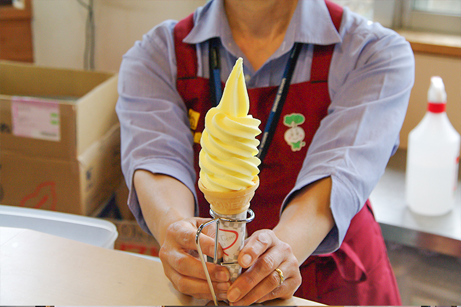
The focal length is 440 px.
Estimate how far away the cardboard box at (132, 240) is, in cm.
139.6
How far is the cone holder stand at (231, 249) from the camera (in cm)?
60.3
